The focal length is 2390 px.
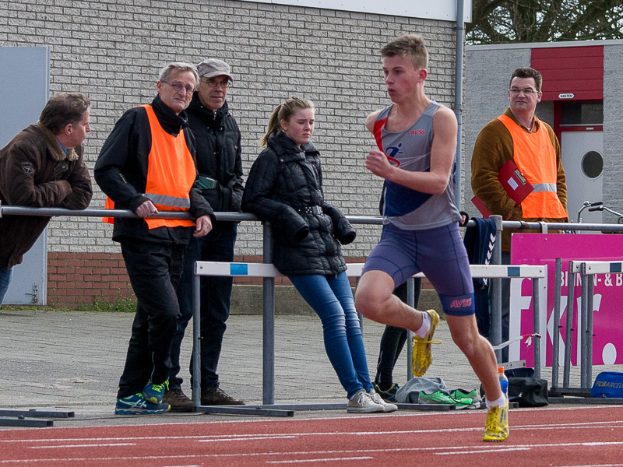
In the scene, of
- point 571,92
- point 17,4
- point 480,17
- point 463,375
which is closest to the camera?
point 463,375

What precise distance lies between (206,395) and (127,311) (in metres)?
15.8

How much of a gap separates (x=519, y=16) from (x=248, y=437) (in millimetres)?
48860

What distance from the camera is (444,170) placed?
1223 cm

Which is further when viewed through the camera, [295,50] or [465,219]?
[295,50]

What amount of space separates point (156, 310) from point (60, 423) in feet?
3.27

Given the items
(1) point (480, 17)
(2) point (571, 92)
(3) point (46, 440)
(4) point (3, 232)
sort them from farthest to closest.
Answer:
(1) point (480, 17), (2) point (571, 92), (4) point (3, 232), (3) point (46, 440)

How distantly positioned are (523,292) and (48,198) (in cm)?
497

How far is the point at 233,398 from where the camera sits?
52.1 feet

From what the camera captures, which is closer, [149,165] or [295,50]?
[149,165]

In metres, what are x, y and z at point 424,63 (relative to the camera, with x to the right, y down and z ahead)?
(0.60, -0.91, 12.76)

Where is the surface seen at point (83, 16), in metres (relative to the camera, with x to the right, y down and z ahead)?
(-2.98, -2.84, 31.35)

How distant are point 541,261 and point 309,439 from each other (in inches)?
241

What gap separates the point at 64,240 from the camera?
1225 inches

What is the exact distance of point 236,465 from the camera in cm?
1031

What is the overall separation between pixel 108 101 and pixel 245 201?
16.4 metres

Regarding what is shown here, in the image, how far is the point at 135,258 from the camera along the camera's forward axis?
14.6 m

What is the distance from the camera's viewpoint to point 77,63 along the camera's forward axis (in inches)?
1231

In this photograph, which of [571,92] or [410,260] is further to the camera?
[571,92]

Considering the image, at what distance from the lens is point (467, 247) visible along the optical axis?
17778mm

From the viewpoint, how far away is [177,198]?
1499 cm

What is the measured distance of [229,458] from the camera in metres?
10.8

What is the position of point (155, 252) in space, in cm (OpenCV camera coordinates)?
(-95, 12, 1458)
